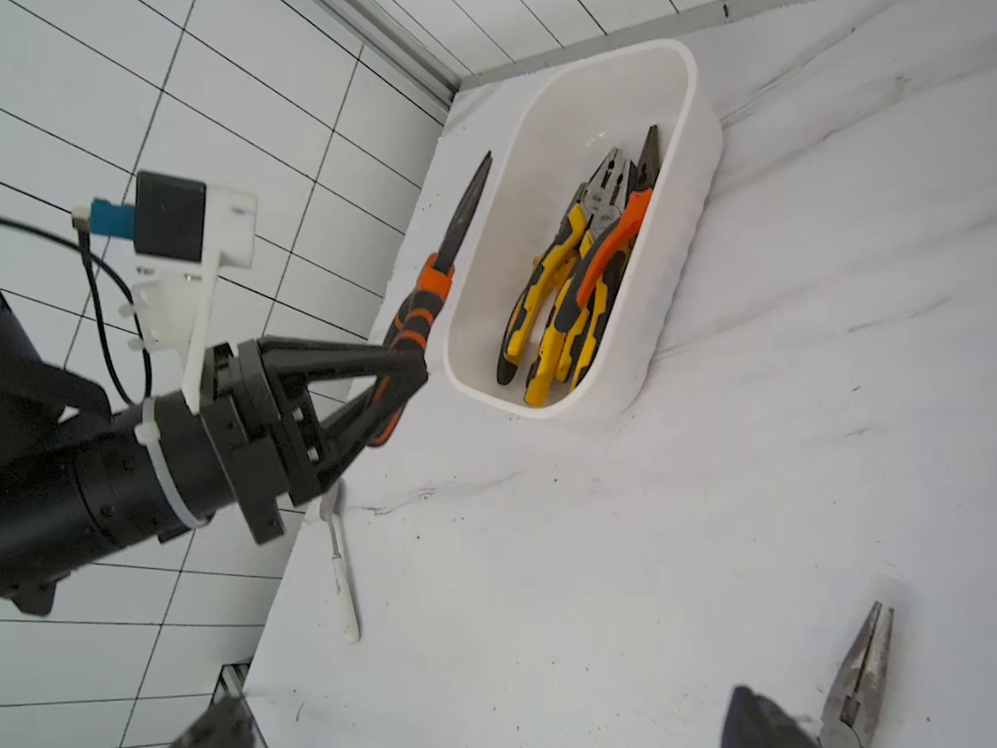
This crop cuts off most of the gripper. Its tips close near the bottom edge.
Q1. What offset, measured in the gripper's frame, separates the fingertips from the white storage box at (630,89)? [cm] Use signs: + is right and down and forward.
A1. [+10.1, -8.0, +42.8]

